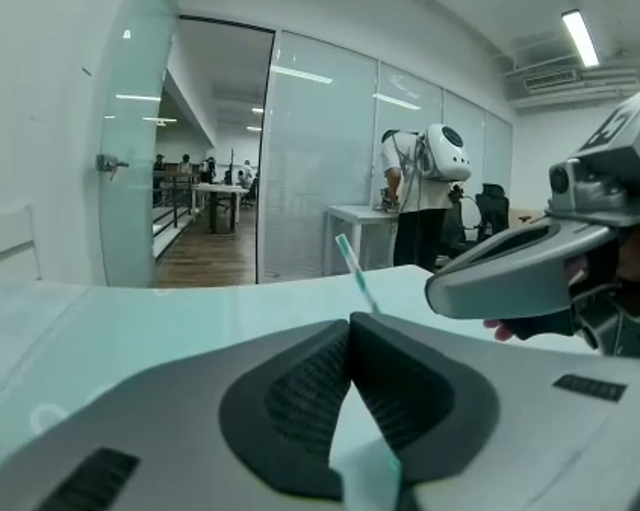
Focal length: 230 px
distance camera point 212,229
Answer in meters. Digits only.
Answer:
3.4
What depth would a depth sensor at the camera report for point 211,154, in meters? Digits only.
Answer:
3.4
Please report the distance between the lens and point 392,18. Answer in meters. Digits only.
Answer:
1.6
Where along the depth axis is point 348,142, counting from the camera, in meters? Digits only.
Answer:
1.9
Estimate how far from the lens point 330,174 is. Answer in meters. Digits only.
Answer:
1.9
